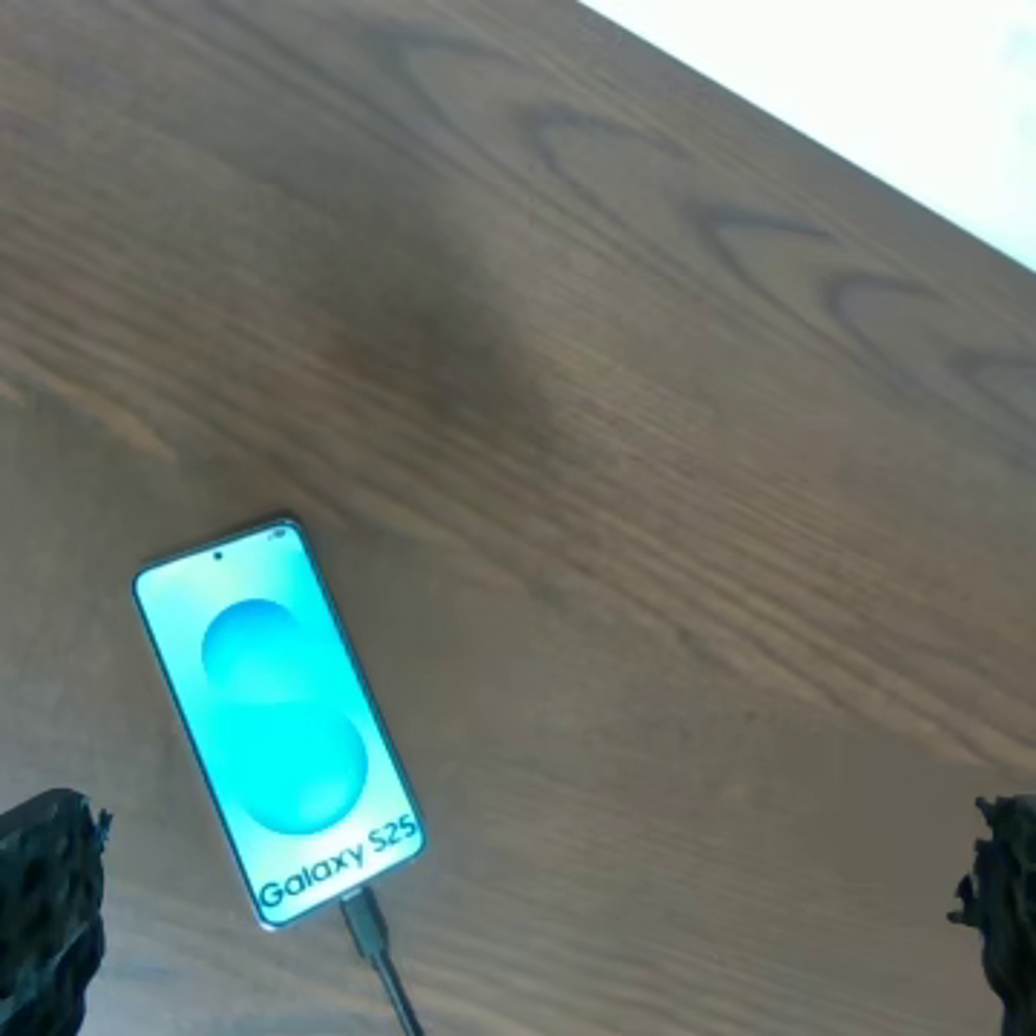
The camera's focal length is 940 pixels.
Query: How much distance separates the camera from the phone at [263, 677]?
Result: 364 millimetres
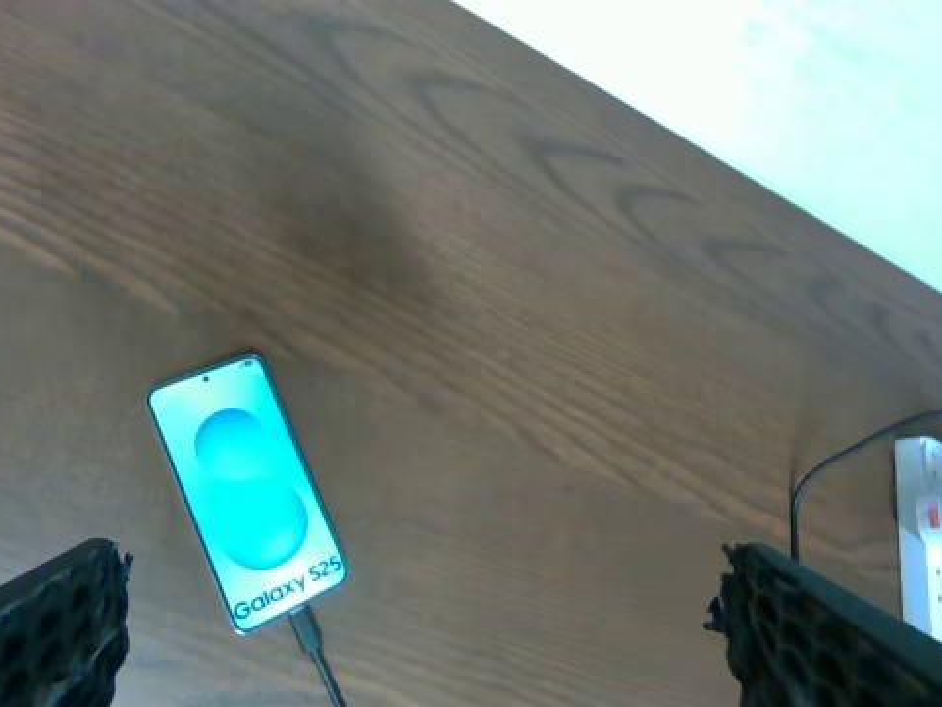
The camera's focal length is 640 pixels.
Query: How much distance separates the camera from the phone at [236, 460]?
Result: 364 millimetres
